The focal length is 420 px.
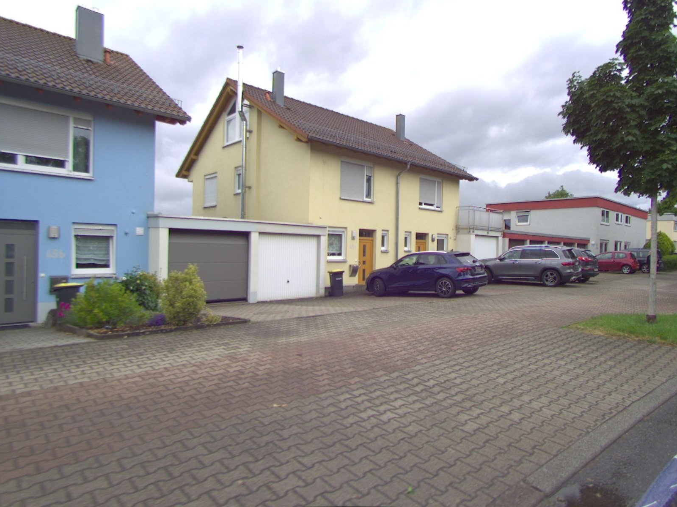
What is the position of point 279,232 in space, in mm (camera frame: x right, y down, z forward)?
(-1953, -667, 13934)

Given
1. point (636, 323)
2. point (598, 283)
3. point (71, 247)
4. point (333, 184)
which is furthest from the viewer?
point (598, 283)

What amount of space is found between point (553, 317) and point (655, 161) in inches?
133

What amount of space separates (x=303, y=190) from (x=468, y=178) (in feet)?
34.5

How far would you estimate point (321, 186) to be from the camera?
1595 centimetres

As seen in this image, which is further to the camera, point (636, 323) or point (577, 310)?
point (577, 310)

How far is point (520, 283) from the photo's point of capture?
18006 millimetres

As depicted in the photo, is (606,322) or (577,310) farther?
(577,310)

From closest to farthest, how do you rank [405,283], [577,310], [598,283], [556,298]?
1. [577,310]
2. [556,298]
3. [405,283]
4. [598,283]

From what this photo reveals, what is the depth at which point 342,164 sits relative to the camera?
16749 mm

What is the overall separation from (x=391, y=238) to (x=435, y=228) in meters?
3.28

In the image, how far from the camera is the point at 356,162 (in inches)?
677

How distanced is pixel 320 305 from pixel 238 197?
10432mm

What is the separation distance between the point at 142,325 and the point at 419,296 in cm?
795

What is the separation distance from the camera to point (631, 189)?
26.6 feet

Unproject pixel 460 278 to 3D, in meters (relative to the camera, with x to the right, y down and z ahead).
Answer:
(3.62, 0.70, 12.31)

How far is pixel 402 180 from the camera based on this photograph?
19.0 metres

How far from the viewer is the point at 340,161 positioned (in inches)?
651

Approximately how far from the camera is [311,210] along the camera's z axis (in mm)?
15688

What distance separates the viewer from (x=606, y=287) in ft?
52.0

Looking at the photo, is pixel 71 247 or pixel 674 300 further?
pixel 674 300

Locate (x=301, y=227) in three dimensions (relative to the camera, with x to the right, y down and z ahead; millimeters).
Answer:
(-1257, -844, 14329)

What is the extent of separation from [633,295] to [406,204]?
9.38m
